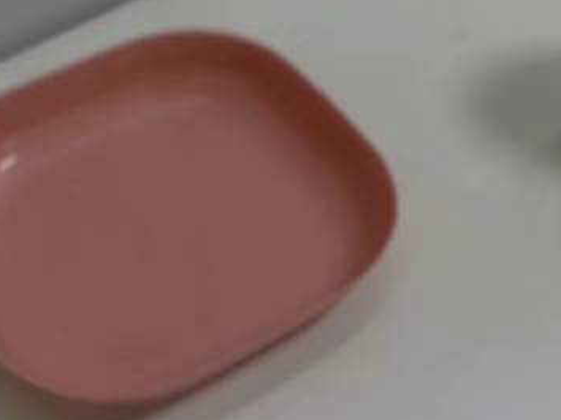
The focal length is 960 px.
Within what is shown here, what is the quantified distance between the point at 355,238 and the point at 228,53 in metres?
0.119

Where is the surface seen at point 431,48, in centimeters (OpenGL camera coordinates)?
(7.8, 8.3, -49.0)

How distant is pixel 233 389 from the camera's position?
36.2cm

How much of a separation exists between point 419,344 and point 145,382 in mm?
106

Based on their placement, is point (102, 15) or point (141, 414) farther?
point (102, 15)

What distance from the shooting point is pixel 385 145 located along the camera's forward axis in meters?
0.442

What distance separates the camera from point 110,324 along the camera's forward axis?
0.380m

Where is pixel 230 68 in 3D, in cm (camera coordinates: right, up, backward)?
(-2.4, 6.8, -46.2)

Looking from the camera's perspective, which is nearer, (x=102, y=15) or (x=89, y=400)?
(x=89, y=400)

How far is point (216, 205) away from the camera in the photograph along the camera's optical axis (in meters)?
0.424

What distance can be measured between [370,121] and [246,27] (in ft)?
0.298

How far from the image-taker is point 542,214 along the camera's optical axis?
1.366 feet

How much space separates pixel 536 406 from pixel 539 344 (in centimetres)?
2.8

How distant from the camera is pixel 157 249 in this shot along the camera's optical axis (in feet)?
1.331

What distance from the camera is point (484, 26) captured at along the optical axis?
0.503m

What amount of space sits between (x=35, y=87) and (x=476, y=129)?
0.203 metres

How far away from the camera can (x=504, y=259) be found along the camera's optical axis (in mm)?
403

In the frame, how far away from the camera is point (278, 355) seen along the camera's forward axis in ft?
1.220

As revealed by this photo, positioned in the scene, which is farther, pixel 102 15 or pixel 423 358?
pixel 102 15

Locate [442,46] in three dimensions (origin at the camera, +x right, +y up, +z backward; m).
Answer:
(0.083, 0.084, -0.491)

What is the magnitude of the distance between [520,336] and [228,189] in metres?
0.141
